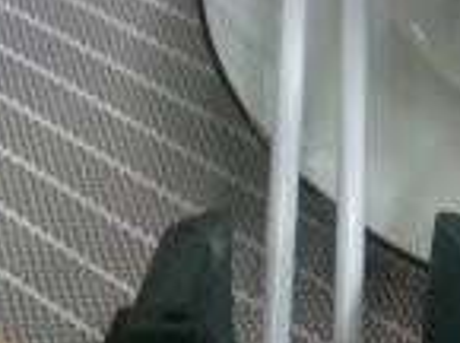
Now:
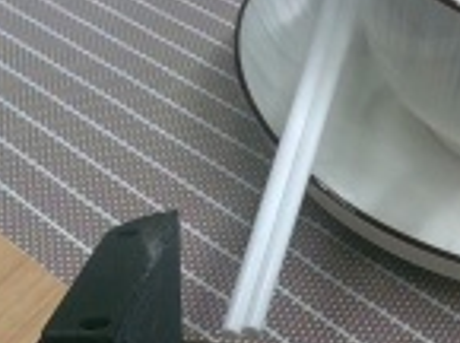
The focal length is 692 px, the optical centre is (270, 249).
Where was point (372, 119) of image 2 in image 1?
[384, 71]
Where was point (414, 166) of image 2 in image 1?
[443, 135]
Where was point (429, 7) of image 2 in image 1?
out of view
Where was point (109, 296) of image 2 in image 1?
on the gripper
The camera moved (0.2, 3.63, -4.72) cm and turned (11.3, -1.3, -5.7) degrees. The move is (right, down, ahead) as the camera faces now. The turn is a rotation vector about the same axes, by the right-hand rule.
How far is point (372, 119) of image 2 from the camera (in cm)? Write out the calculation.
Match in image 1: (384, 71)
Lens distortion: small
Corrected for the turn = (384, 71) rotated by (-11.3, 1.3, 5.7) degrees = (407, 223)
Parallax in y = 223 − 119 = 104 px
Pixels from centre = 223 − 249 = -26 px
Depth = (focal length × move down − pixels from centre × move ahead) / parallax = (692 × 3.63 − (-26) × (-4.72)) / 104 = (2511.96 − 122.72) / 104 = 2389.24 / 104 = 23.0 cm
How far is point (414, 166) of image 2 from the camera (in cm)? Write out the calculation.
Match in image 1: (443, 135)
Lens distortion: small
Corrected for the turn = (443, 135) rotated by (-11.3, 1.3, 5.7) degrees = (462, 290)
Parallax in y = 290 − 166 = 124 px
Pixels from centre = 290 − 249 = 41 px
Depth = (focal length × move down − pixels from centre × move ahead) / parallax = (692 × 3.63 − 41 × (-4.72)) / 124 = (2511.96 − (-193.52)) / 124 = 2705.48 / 124 = 21.8 cm
